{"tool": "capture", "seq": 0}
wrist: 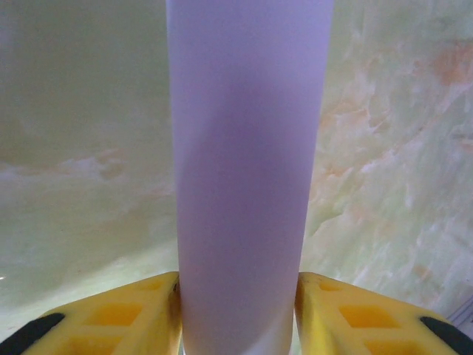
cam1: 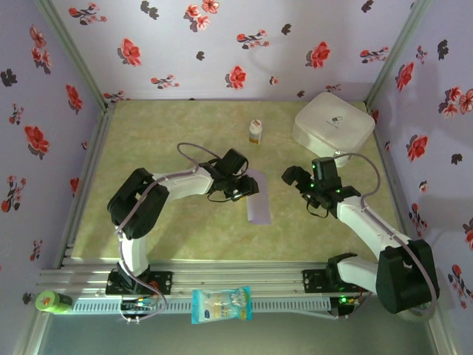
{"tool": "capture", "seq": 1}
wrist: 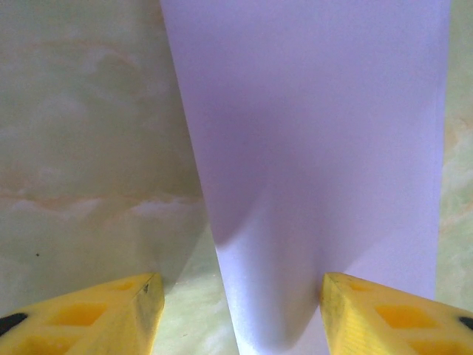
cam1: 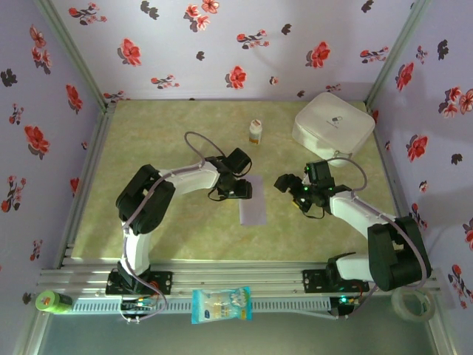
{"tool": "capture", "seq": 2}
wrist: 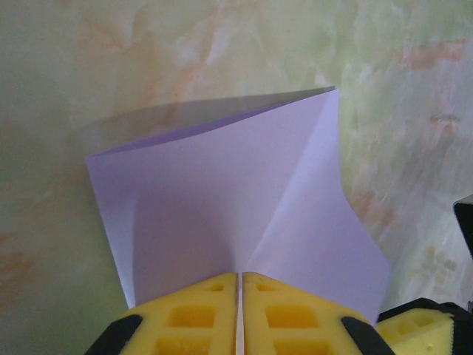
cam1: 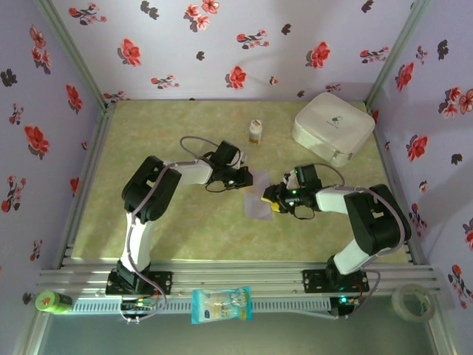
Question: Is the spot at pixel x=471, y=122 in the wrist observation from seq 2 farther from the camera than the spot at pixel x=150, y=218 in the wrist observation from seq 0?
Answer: Yes.

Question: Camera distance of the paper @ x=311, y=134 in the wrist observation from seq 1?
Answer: Roughly 89 millimetres.

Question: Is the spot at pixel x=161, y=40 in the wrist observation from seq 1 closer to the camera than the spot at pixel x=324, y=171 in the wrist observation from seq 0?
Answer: Yes.

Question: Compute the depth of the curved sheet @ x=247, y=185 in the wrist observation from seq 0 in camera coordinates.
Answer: Roughly 59 millimetres.

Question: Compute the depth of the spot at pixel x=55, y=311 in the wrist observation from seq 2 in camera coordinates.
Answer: Roughly 62 millimetres.

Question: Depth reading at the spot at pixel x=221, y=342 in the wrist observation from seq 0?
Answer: Roughly 77 millimetres.

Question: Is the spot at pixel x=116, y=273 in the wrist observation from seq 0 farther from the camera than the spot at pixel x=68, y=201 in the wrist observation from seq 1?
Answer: Yes.

